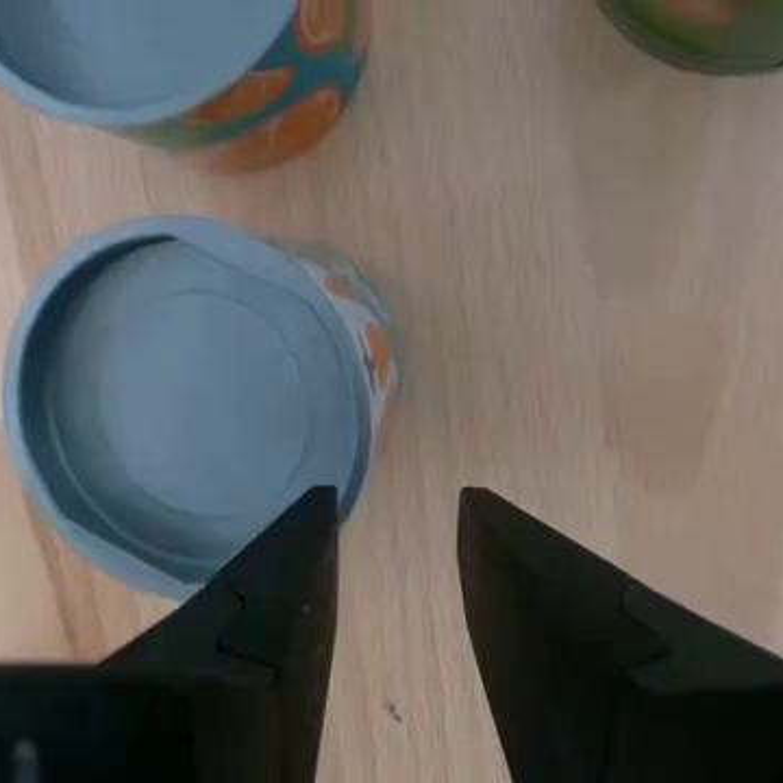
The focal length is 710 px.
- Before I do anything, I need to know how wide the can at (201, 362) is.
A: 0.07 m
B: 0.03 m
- A: 0.07 m
